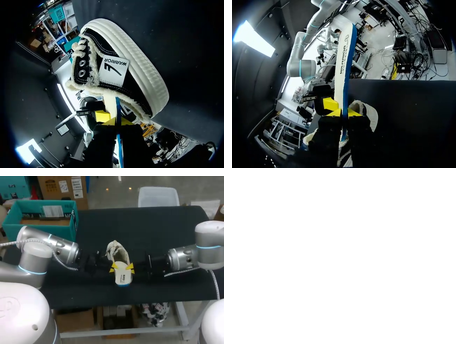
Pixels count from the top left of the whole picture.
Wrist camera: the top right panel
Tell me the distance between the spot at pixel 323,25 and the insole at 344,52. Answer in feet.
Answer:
18.0 feet
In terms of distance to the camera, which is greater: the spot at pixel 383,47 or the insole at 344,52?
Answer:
the spot at pixel 383,47
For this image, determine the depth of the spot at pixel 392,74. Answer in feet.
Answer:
3.2 feet
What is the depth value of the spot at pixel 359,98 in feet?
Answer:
0.8 feet
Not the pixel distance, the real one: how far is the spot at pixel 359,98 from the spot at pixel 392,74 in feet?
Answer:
3.4 feet
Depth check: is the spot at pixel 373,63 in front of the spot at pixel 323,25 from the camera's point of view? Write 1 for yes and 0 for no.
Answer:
1
